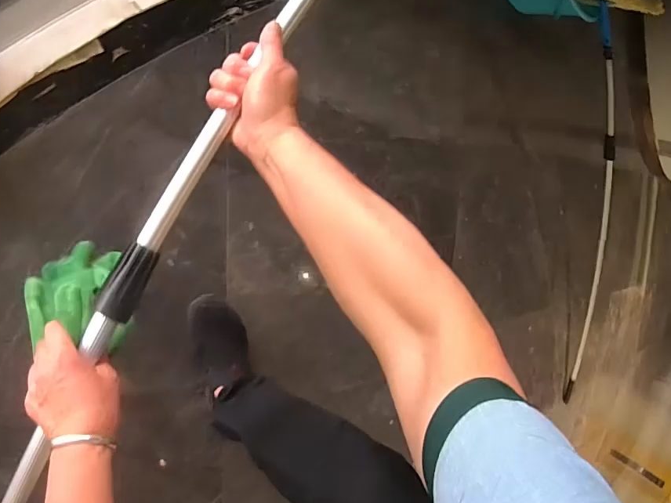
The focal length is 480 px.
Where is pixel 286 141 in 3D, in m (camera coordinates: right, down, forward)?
(-0.039, -0.095, 0.408)

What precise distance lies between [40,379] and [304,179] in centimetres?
28.9

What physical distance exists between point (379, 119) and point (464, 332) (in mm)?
722

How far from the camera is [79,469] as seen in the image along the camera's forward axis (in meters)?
0.314

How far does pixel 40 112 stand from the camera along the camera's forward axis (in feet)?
1.980

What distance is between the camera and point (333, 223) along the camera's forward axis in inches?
14.79

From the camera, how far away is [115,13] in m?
0.630

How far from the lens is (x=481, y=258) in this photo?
1.193 metres

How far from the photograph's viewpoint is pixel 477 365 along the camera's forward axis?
11.77 inches

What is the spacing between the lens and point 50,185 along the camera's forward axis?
0.642 metres

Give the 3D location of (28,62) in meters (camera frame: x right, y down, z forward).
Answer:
(-0.425, -0.302, 0.568)

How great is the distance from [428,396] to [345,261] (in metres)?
0.124

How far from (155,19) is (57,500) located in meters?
0.703

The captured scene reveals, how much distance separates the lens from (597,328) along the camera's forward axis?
199.7 centimetres

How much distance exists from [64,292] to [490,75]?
3.729ft

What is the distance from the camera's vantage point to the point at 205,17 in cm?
72.4

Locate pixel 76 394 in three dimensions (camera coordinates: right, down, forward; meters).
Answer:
(-0.215, 0.119, 0.348)
